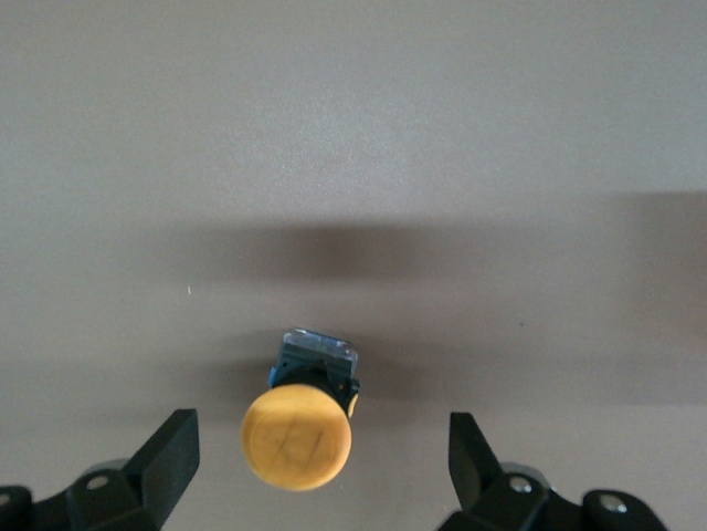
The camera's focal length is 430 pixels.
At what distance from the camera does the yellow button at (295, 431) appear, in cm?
About 14 cm.
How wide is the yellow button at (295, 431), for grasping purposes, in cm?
About 4 cm.
